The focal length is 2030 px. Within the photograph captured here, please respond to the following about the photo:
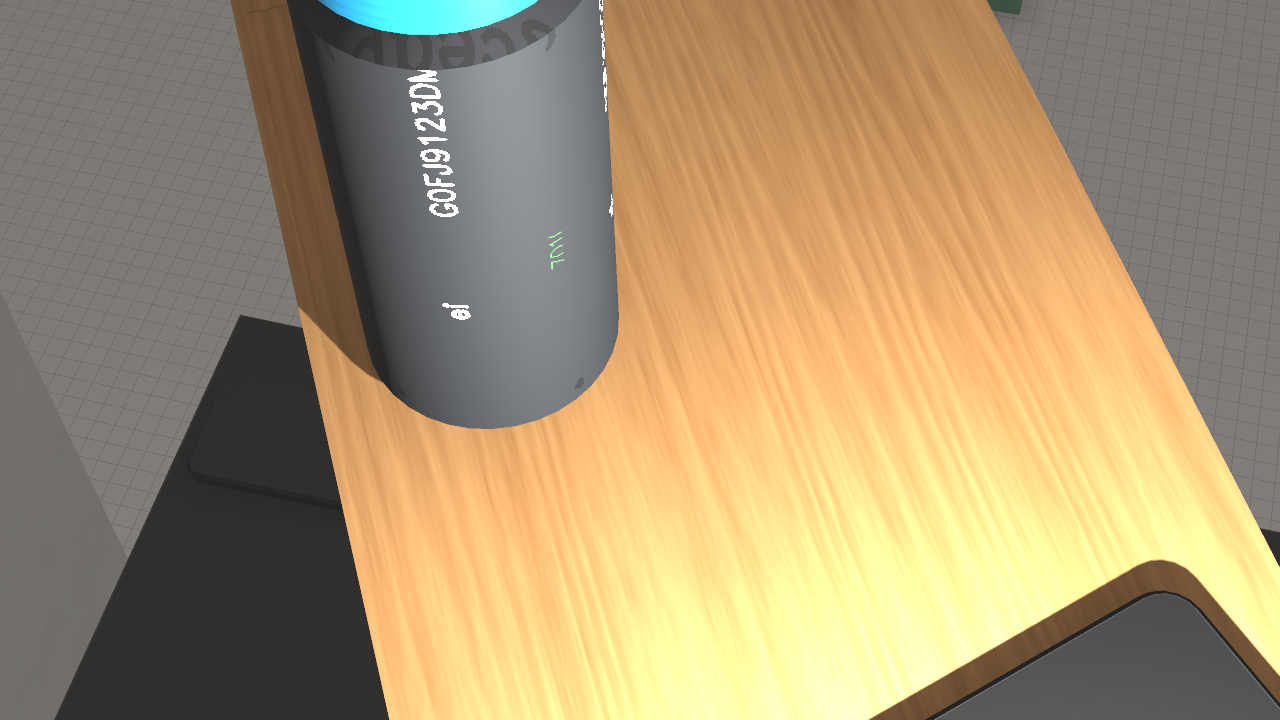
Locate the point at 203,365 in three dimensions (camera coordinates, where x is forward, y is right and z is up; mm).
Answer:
(1925, -415, -5)

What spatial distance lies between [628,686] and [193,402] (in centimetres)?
150.3

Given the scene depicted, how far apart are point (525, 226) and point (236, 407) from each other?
0.742 m

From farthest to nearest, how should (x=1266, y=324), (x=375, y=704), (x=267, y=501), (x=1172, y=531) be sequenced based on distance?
(x=1266, y=324), (x=267, y=501), (x=375, y=704), (x=1172, y=531)

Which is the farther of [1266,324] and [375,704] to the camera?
[1266,324]

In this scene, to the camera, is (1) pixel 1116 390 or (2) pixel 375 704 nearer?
(1) pixel 1116 390

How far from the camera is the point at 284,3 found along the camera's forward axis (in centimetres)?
58.0

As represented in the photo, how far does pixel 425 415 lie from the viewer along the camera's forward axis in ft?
1.614

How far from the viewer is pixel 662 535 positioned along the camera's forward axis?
0.479m

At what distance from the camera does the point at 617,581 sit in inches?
18.61

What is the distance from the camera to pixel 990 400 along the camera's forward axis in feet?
1.636

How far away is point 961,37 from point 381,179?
214 millimetres

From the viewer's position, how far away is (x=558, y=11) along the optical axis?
391 mm

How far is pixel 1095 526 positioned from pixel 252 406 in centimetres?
74.0

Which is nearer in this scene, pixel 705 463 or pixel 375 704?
pixel 705 463

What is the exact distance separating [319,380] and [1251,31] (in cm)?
182.0

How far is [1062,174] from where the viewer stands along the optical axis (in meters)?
0.539

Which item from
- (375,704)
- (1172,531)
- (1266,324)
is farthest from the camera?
(1266,324)

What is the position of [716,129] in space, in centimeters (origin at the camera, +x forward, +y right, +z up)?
(55.0, 2.1, 6.3)

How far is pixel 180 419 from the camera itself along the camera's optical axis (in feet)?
6.205

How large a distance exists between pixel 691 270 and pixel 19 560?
0.960 metres

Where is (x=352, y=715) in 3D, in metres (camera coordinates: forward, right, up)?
(1.043, -0.148, -0.183)

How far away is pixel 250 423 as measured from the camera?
1.136 meters
